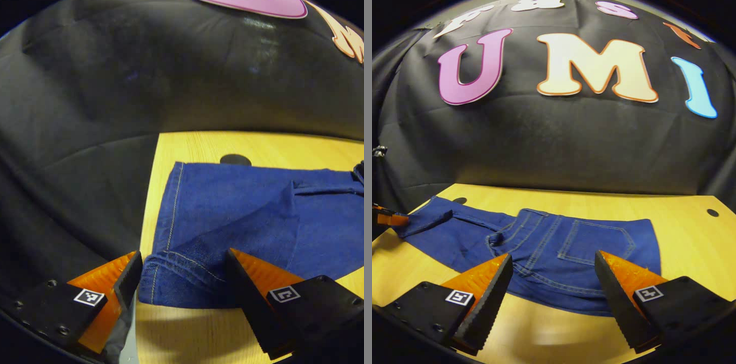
### I'd like to know which is nearer the camera: the cuffs seen at (177, 278) or pixel (39, 200).
the cuffs seen at (177, 278)

### Work out which of pixel (98, 66) and pixel (278, 107) is closer to the camera.
pixel (98, 66)

### I'm trying to figure out if pixel (240, 77) or pixel (303, 179) is closer to the camera. Which?
pixel (303, 179)

### How far apart are the cuffs seen at (177, 278) and pixel (118, 78) in real space, point to point (cm)?
36.4 centimetres

### closer one? pixel (177, 211) / pixel (118, 78)
pixel (177, 211)

### Checking: how far is pixel (278, 107) from pixel (177, 211) (cm)?
34.1 centimetres

